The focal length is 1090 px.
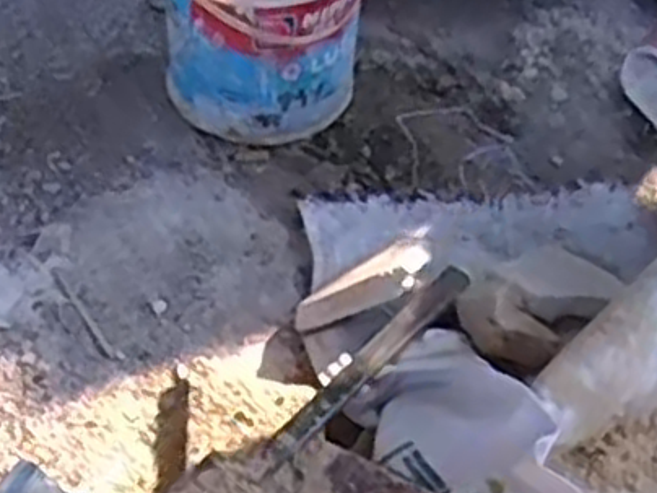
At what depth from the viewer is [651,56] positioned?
1.10 meters

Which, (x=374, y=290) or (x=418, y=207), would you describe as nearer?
(x=374, y=290)

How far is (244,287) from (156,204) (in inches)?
4.82

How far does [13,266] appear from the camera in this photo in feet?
2.95

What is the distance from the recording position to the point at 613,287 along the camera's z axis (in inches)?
35.51

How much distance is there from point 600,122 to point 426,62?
181 mm

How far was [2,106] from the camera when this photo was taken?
1.03 meters

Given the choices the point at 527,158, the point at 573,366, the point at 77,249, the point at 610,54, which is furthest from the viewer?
the point at 610,54

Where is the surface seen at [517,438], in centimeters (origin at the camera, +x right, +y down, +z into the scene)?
(12.2, 12.4, 71.1)

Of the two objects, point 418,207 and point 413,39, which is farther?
point 413,39

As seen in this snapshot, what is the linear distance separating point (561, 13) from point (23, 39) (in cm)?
55.5

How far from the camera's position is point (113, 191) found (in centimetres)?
96.2

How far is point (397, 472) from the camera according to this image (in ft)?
2.38

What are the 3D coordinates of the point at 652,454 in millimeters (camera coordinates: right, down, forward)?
(238, 153, 817)

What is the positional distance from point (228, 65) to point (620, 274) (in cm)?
37.5

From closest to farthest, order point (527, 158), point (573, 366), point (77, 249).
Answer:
1. point (573, 366)
2. point (77, 249)
3. point (527, 158)

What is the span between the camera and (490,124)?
104.7 cm

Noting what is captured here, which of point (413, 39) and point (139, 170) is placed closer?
point (139, 170)

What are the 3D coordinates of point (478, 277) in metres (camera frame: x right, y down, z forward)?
(0.119, 0.025, 0.877)

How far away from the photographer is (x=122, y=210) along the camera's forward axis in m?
0.95

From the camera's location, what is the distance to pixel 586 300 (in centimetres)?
88.3

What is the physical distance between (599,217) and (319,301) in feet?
0.86

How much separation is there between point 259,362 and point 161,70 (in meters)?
0.35
